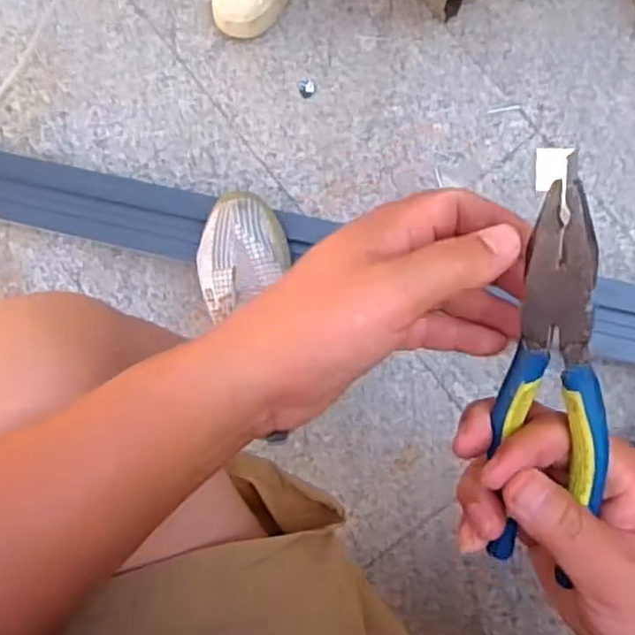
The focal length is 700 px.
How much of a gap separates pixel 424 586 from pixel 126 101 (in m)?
0.746

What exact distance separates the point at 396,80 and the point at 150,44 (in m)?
0.337

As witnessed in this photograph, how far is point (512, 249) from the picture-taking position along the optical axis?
30.5 centimetres

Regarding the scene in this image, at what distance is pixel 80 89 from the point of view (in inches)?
37.60

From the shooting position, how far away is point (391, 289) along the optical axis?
283 mm

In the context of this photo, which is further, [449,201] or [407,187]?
[407,187]

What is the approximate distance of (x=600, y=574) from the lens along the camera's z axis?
309mm

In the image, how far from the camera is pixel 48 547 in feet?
0.984

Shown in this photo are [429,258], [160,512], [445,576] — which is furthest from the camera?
[445,576]

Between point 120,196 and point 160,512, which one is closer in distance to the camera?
point 160,512

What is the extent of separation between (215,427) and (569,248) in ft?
0.558

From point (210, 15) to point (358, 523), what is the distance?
0.700m

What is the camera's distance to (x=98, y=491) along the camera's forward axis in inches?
11.92

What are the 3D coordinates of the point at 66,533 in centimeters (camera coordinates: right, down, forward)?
(-10.9, 9.4, 30.3)

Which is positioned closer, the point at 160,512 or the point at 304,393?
the point at 304,393

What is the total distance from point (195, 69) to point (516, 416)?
760mm

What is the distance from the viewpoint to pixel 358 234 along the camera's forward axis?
1.024ft

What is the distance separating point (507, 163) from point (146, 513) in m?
0.706

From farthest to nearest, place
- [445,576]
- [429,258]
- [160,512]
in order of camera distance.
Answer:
[445,576] → [160,512] → [429,258]

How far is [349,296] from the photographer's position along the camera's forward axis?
285mm

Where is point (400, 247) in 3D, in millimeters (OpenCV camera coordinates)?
(37, -32, 313)

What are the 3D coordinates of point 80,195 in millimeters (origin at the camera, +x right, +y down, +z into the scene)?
(-312, -160, 915)

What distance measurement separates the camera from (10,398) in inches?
14.52
